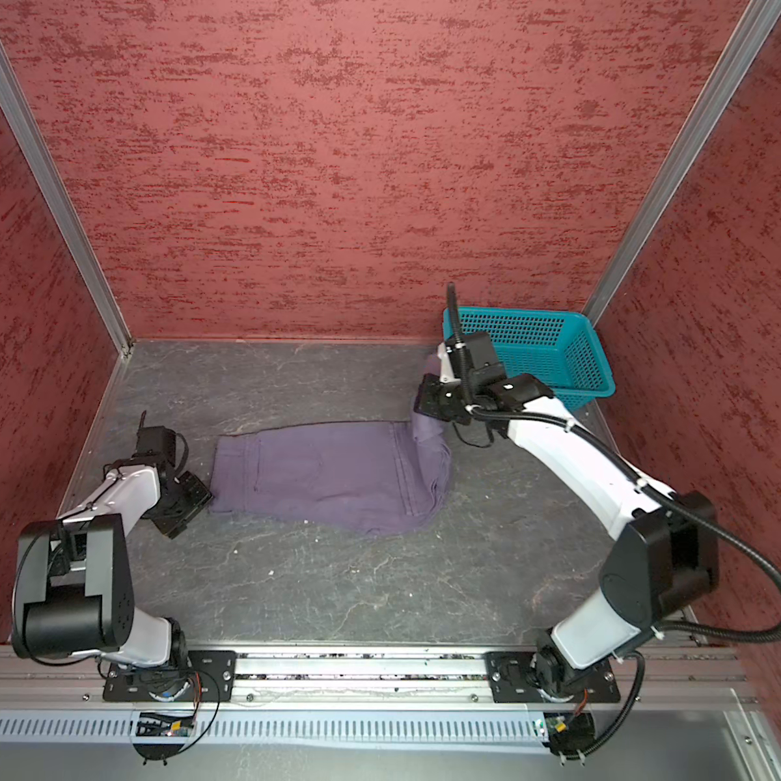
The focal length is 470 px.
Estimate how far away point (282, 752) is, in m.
0.695
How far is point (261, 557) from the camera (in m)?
0.884
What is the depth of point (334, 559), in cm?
88.1
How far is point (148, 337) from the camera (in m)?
1.269
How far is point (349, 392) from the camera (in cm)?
114.0
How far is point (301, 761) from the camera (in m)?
0.689
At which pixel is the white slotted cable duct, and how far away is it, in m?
(2, 731), 0.710 m
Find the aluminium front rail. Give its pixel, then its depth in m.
(337, 685), 0.751 m
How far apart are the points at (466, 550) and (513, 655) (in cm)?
18.4
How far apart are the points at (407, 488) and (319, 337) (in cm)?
49.9
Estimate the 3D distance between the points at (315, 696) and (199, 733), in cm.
17.9
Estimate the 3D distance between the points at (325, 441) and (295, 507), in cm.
18.2
